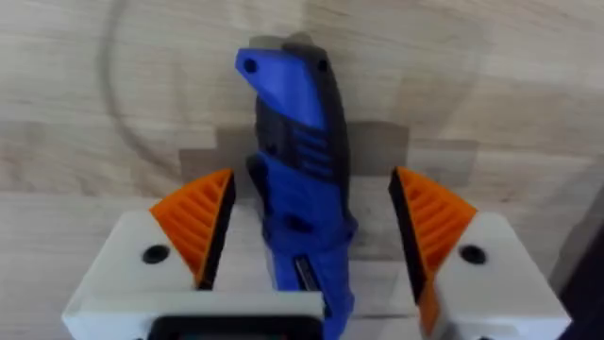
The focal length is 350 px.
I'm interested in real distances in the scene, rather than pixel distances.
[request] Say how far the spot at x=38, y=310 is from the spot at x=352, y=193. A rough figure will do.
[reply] approximately 24 cm
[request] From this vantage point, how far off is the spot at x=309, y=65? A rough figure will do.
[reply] approximately 16 cm
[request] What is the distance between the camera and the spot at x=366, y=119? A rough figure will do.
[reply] approximately 21 cm
